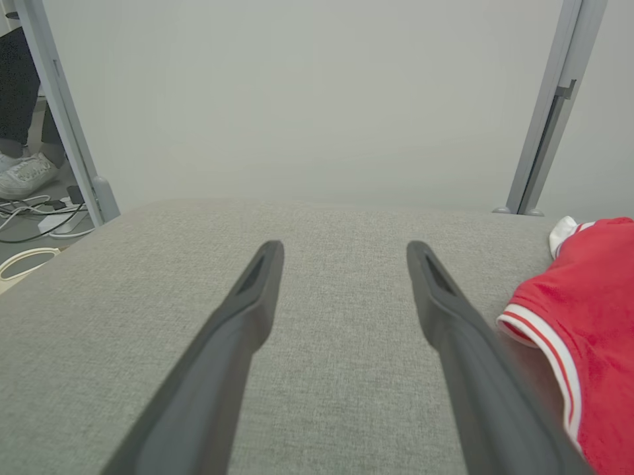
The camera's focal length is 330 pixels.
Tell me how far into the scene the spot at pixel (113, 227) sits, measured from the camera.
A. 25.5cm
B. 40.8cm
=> B
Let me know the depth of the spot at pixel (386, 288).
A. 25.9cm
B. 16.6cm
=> A
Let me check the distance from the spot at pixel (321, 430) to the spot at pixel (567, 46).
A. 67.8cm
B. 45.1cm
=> A
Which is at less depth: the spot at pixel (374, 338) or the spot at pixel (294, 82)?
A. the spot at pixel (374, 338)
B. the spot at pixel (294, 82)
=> A
